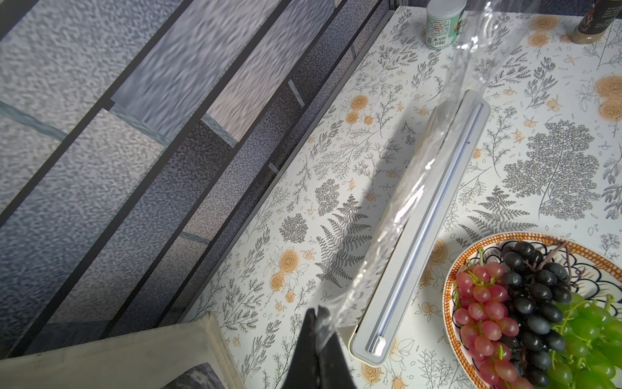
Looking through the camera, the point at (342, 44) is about 53 cm away.
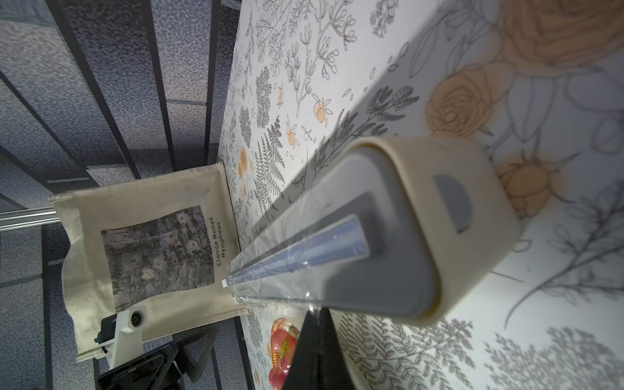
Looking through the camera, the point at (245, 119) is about 35 cm away.
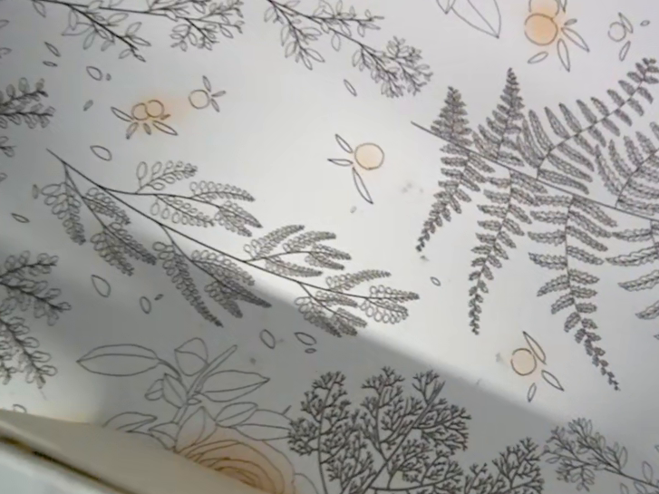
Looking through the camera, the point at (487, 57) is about 20 cm away.
